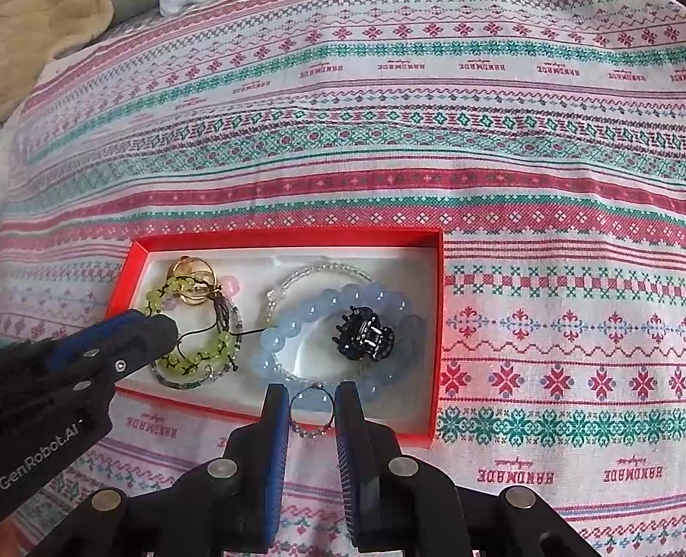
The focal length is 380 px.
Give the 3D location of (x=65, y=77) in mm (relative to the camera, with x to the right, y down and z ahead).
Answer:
(-428, -329, 426)

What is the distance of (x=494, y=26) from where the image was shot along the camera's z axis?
28.2 centimetres

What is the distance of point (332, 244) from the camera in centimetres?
18.9

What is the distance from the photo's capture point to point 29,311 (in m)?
0.251

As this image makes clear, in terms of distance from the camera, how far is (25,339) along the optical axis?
0.237 m

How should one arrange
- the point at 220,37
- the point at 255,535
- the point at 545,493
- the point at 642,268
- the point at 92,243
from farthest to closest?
the point at 220,37, the point at 92,243, the point at 642,268, the point at 545,493, the point at 255,535

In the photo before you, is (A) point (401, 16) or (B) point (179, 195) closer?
(B) point (179, 195)

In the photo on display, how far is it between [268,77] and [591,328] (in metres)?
0.337

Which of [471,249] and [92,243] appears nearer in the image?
[471,249]

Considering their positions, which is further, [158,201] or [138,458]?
[158,201]

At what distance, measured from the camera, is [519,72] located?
0.889 feet

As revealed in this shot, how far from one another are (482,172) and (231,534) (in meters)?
0.232

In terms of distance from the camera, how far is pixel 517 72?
0.271 meters

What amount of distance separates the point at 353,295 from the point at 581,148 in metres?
0.205

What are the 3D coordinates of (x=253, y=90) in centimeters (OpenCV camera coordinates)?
(-8.1, -17.9, 32.5)

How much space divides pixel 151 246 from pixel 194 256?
0.034m

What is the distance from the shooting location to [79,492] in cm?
18.9

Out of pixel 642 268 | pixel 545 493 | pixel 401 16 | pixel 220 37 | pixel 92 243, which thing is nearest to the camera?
pixel 545 493

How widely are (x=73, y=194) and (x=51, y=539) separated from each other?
389mm

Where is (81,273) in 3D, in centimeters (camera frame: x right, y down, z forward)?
(-21.5, -0.7, 26.4)

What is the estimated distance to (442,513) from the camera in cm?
6.2

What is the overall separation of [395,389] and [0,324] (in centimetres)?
36.4

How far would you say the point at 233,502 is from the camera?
0.067 metres
